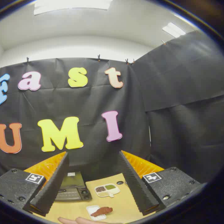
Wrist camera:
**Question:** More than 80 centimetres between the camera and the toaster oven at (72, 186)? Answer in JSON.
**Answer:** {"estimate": false}

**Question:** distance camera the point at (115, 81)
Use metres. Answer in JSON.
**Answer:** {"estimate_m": 1.061}

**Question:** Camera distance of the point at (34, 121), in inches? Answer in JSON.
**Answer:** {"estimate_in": 25.0}

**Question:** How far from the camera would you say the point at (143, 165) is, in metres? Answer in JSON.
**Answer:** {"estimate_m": 0.099}

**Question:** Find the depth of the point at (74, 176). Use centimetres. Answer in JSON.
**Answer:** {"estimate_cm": 49.7}

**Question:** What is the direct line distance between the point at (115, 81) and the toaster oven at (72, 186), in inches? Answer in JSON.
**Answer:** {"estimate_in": 44.3}

